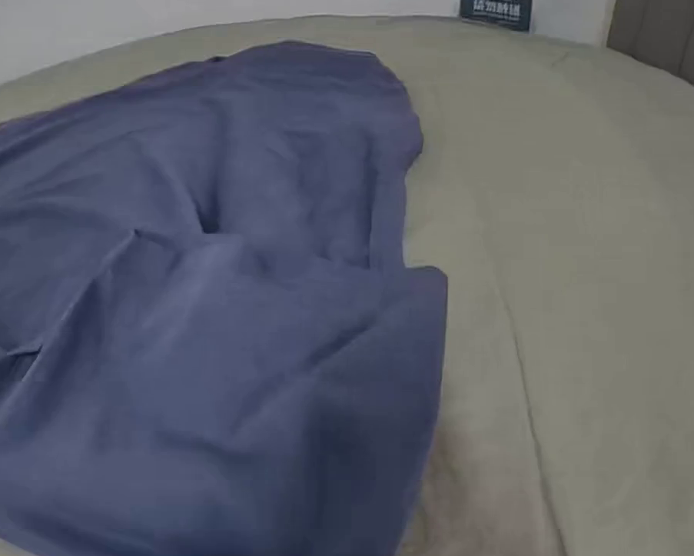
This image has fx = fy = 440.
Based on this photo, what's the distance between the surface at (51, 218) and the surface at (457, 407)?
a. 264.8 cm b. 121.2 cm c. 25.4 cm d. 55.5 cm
c
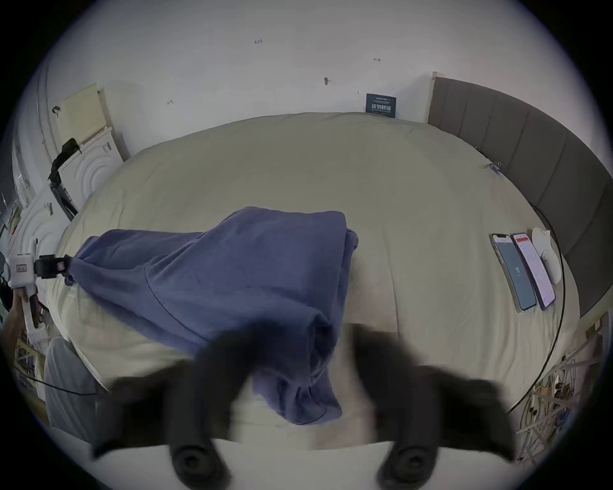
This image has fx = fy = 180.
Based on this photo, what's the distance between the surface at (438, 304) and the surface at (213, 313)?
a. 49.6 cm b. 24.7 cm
b
